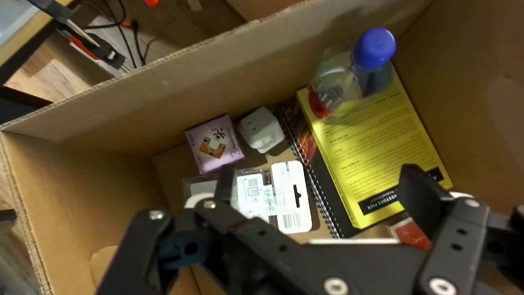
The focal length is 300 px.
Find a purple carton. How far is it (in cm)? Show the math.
Location: (211, 137)
Opposite edges: (193, 153), (235, 136)
Size in the image = sqrt((235 - 193)**2 + (153 - 136)**2) = 45 px
Actual size ~ 6.0 cm
Distance = focal length * actual size / size in the image = 300 * 6.0 / 45 = 40.0 cm
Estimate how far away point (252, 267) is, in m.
0.09
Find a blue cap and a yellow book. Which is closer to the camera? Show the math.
Blue cap: at (375, 46), depth ~ 23.9 cm
Yellow book: at (377, 140), depth ~ 41.3 cm
Compare the depths: 23.9 < 41.3
Closer: blue cap
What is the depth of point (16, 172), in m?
0.20
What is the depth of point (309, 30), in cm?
25.3
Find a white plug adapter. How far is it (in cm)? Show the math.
Location: (259, 127)
Opposite edges: (250, 114), (272, 147)
Size in the image = sqrt((272 - 250)**2 + (147 - 114)**2) = 40 px
Actual size ~ 5.7 cm
Distance = focal length * actual size / size in the image = 300 * 5.7 / 40 = 42.8 cm
